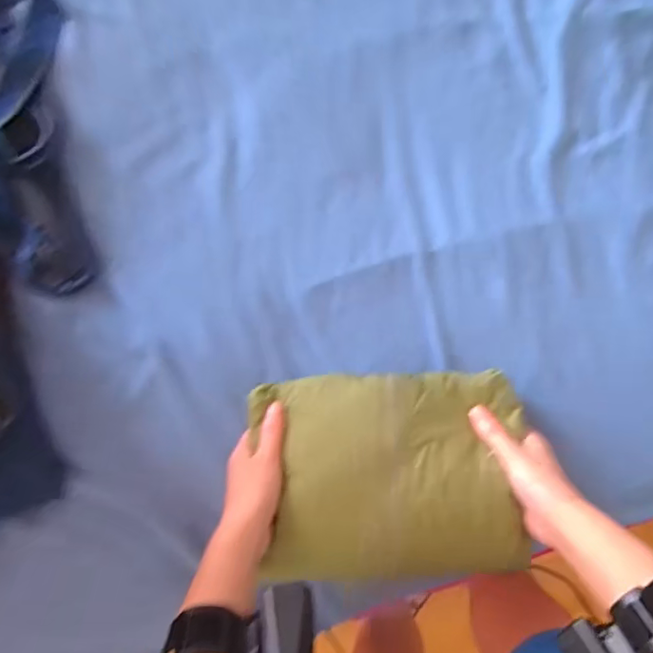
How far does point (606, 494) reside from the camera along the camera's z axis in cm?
50.7

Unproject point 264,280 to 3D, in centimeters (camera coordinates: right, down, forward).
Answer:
(-6.0, -4.3, 54.4)

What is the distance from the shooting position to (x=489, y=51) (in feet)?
1.817

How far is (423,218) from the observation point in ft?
1.785

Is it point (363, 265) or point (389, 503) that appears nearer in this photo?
point (389, 503)

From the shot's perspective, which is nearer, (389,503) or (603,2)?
(389,503)

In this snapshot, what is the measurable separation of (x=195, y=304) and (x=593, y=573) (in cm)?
41.6

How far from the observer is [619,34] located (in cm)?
54.6

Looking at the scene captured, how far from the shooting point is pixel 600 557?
1.196ft

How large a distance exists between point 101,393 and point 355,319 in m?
0.255

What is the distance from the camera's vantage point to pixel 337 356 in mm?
540

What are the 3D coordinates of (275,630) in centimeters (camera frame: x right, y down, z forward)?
(-3.3, 19.9, 34.1)

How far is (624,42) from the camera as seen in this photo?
21.51 inches

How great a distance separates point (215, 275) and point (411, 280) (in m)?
0.192

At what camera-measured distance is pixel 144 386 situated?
53.6 cm

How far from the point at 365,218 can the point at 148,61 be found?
0.836 ft

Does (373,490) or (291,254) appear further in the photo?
(291,254)

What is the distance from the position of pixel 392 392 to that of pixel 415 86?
309mm

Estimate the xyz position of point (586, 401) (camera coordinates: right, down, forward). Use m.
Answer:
(0.261, 0.076, 0.521)

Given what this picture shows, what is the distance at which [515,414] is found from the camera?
470mm

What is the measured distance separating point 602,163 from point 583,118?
4.8cm
